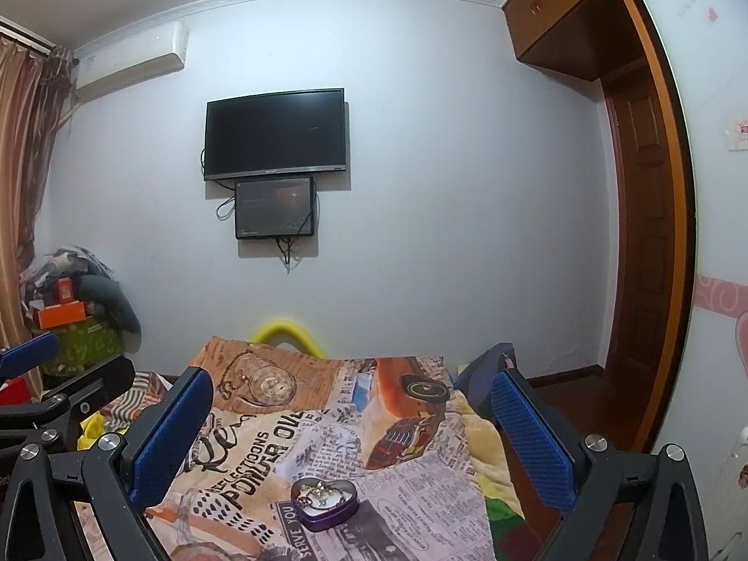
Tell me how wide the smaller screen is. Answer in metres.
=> 0.41
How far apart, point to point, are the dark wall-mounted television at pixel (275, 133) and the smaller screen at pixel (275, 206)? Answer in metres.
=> 0.37
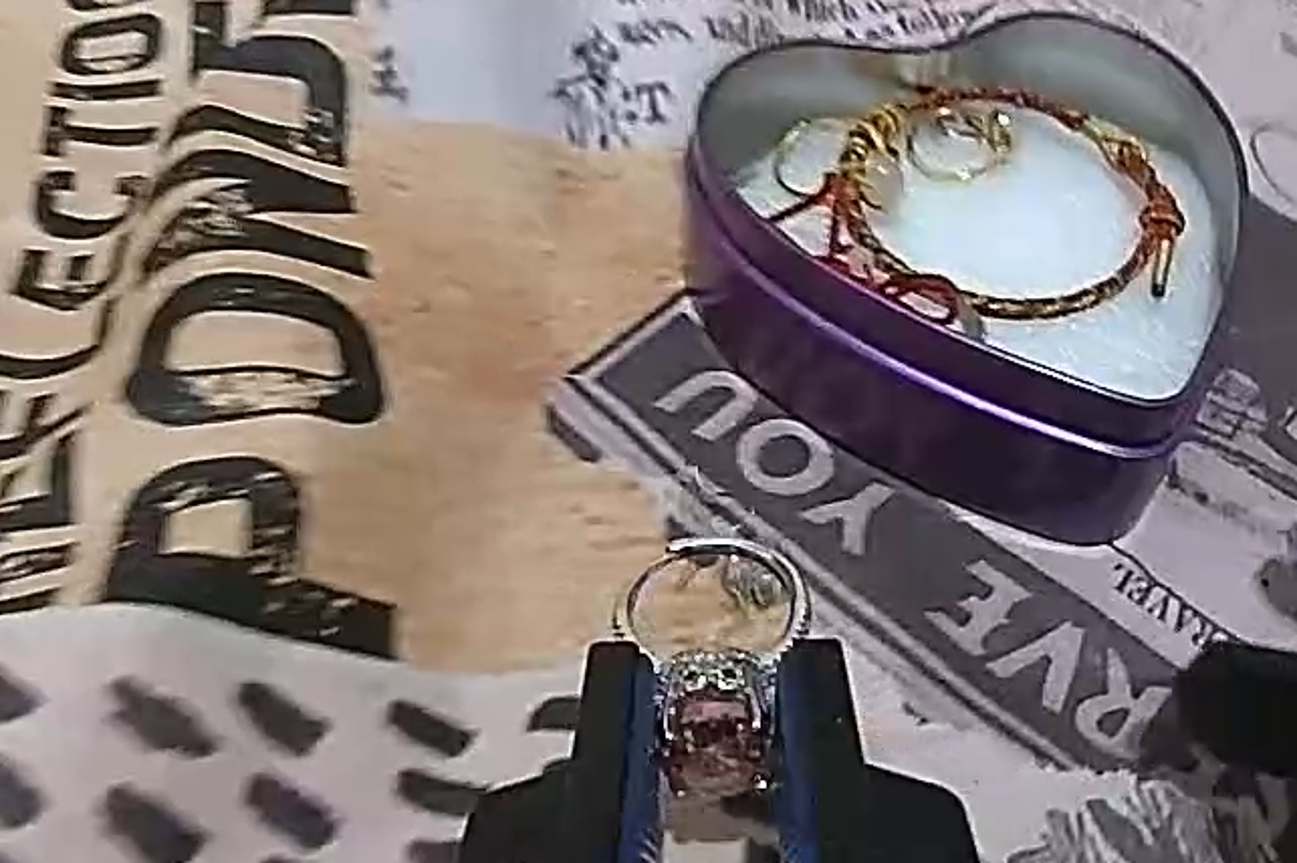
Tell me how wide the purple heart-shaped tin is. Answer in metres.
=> 0.09
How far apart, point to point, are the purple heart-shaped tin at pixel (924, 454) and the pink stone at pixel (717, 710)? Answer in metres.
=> 0.07
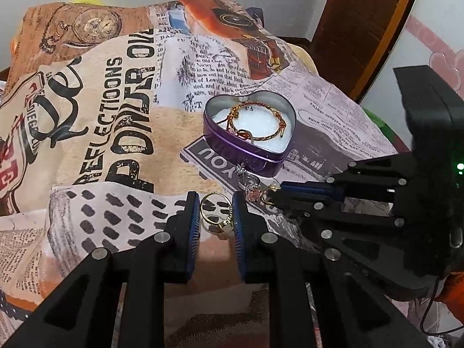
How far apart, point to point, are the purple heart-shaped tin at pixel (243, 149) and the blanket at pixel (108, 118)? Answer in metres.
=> 0.15
